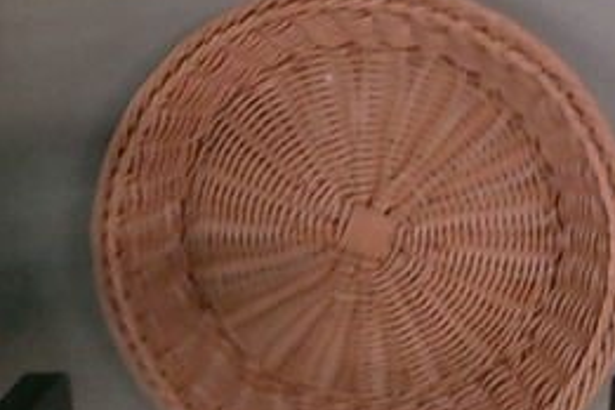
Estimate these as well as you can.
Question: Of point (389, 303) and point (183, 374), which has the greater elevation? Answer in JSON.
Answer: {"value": "point (183, 374)"}

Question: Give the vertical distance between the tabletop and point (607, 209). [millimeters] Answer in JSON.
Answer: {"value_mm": 56}

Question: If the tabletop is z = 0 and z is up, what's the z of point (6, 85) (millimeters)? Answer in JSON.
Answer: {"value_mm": 0}

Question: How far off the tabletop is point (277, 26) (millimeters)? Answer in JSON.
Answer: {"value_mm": 45}

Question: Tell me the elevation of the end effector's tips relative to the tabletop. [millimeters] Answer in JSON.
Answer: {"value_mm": 368}

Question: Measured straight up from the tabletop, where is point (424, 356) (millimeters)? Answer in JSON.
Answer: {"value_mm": 16}

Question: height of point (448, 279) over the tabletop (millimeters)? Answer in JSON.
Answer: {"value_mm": 15}

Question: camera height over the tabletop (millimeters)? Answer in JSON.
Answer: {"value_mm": 521}

